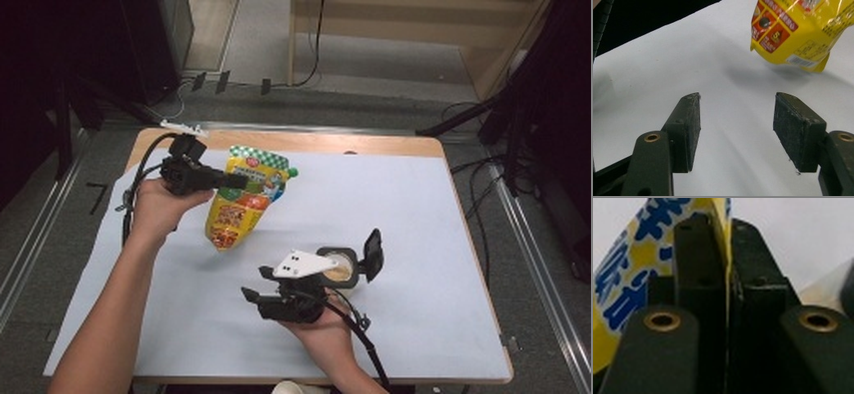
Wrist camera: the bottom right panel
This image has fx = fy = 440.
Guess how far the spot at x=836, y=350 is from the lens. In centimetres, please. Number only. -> 7.0
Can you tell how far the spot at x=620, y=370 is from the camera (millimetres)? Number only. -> 63
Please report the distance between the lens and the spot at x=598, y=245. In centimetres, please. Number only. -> 28.2
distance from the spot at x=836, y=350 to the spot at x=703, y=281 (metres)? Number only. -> 0.029
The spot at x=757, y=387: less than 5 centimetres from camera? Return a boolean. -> false
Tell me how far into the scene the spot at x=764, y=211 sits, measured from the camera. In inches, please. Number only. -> 14.9
